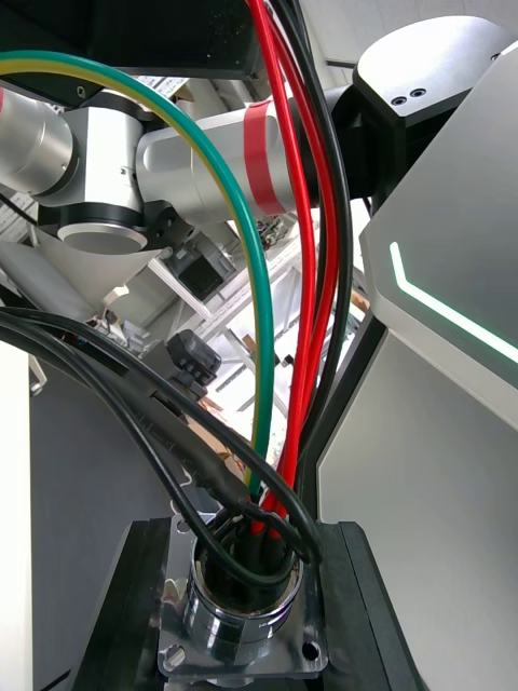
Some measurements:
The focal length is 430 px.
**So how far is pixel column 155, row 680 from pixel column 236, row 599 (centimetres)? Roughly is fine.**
Somewhere around 2 centimetres.

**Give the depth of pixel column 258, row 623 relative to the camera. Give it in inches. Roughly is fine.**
Around 3 inches.

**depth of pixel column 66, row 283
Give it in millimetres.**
Around 2053 millimetres.

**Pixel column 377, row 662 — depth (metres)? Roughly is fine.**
I'd say 0.08 metres.

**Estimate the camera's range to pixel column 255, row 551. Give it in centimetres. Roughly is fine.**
The camera is 9 centimetres from pixel column 255, row 551.

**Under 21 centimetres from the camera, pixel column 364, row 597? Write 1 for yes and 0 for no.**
1

